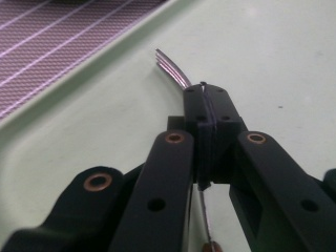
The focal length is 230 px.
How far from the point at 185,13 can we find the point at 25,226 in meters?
0.143

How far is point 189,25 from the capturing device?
0.142 metres

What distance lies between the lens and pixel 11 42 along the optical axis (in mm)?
127

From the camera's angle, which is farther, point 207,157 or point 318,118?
point 318,118

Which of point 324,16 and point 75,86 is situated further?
point 324,16

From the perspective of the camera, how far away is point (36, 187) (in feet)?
0.374

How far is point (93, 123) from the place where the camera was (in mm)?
123

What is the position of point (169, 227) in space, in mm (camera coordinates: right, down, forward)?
(0, 21, 48)

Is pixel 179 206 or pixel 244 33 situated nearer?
pixel 179 206

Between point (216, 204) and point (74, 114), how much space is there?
9.1 cm

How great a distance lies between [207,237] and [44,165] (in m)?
0.092

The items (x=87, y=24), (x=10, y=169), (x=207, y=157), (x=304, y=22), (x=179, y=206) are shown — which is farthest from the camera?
(x=304, y=22)

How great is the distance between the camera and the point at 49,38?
0.130 m

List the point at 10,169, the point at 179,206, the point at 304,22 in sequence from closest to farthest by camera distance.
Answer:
1. the point at 179,206
2. the point at 10,169
3. the point at 304,22

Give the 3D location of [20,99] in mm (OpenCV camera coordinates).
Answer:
(-75, -14, 122)

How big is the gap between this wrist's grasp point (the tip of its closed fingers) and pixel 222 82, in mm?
45

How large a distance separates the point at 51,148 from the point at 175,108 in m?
0.067

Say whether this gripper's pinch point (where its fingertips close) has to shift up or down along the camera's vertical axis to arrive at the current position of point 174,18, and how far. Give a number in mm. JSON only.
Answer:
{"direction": "up", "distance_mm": 61}

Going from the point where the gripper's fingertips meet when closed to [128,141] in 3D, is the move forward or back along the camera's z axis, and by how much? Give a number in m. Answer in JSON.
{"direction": "forward", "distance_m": 0.018}

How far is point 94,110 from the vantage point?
0.124 meters

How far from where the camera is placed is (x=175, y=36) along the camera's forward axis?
0.139 m

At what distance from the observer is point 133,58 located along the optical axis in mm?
132

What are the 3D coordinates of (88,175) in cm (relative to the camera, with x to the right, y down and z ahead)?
(-2.3, 1.4, 6.8)

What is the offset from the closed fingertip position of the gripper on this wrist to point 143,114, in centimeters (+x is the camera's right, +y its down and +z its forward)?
(-2.7, -0.2, 2.2)

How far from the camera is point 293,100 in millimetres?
147

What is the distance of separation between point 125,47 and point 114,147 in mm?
55

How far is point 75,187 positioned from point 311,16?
0.192 metres
